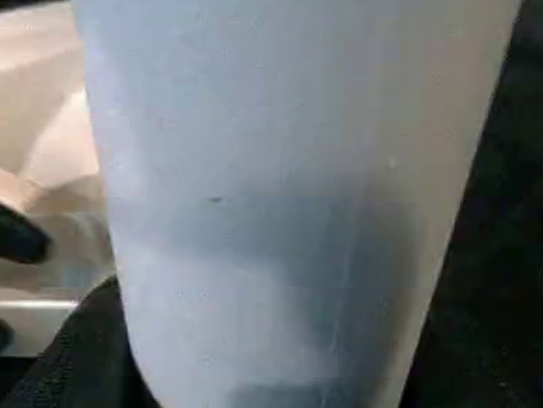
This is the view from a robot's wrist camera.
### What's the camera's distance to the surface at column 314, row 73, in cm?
5

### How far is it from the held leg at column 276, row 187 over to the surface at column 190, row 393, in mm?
30

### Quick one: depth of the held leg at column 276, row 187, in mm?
52

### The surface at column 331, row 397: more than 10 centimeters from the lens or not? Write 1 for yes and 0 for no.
0

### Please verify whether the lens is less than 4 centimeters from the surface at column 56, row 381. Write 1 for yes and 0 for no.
0

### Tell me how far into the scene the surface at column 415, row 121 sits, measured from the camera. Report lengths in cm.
5

